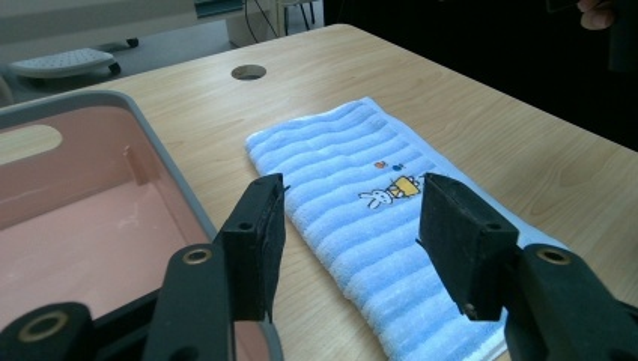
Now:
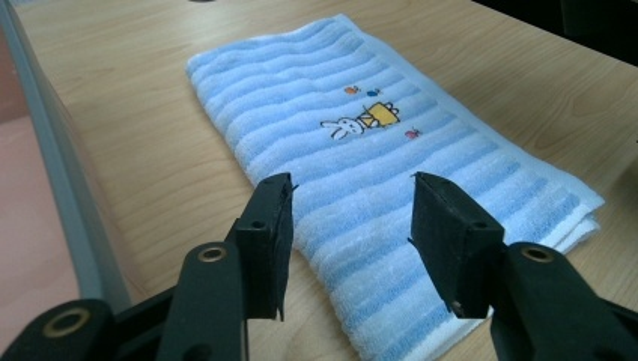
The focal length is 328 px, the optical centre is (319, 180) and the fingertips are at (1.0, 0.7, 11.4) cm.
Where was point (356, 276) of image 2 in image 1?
[398, 321]
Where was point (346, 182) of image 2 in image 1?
[384, 245]
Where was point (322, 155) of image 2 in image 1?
[363, 223]
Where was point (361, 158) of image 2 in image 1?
[393, 225]
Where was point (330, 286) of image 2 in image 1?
[379, 329]
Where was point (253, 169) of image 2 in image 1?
[310, 233]
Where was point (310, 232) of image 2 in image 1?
[361, 286]
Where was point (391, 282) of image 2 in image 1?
[424, 326]
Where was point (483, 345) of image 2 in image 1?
out of view
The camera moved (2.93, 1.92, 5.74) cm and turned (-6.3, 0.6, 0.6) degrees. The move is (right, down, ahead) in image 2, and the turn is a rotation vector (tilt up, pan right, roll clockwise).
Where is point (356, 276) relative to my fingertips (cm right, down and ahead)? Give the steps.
Same point in image 1: (398, 321)
Lens distortion: small
Corrected for the turn = (398, 321) rotated by (6.3, -0.6, -0.6) degrees = (393, 279)
Disparity in x = 393 - 356 = 37 px
Pixels from centre = 393 - 319 = 74 px
Depth = (focal length * move right - pixels from centre * move ahead) / disparity = (328 * 2.93 - 74 * 5.74) / 37 = (961.04 - 424.76) / 37 = 536.28 / 37 = 14.5 cm
Right of the camera = (x - centre x) * depth / focal length = (356 - 319) * 14.5 / 328 = 1.6 cm
Down from the camera = (y - centre y) * depth / focal length = (276 - 180) * 14.5 / 328 = 4.2 cm
Offset = (right, down, depth) - fingertips = (1.6, 4.2, 14.5) - (1.0, 0.7, 11.4) = (0.6, 3.5, 3.1) cm
Between the fingers? no
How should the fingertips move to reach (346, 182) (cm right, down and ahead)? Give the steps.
Same point in image 1: (384, 245)
Lens distortion: small
Corrected for the turn = (384, 245) rotated by (6.3, -0.6, -0.6) degrees = (380, 207)
Disparity in x = 380 - 346 = 34 px
Pixels from centre = 380 - 319 = 61 px
Depth = (focal length * move right - pixels from centre * move ahead) / disparity = (328 * 2.93 - 61 * 5.74) / 34 = (961.04 - 350.14) / 34 = 610.9 / 34 = 18.0 cm
Right of the camera = (x - centre x) * depth / focal length = (346 - 319) * 18.0 / 328 = 1.5 cm
Down from the camera = (y - centre y) * depth / focal length = (182 - 180) * 18.0 / 328 = 0.1 cm
Offset = (right, down, depth) - fingertips = (1.5, 0.1, 18.0) - (1.0, 0.7, 11.4) = (0.5, -0.6, 6.6) cm
Between the fingers? no
